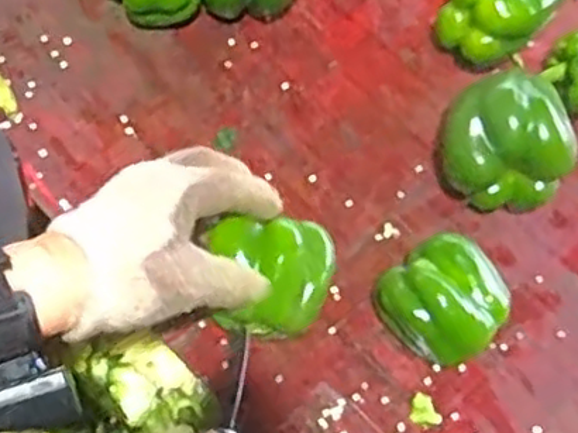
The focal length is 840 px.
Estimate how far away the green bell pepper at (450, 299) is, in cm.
51.3
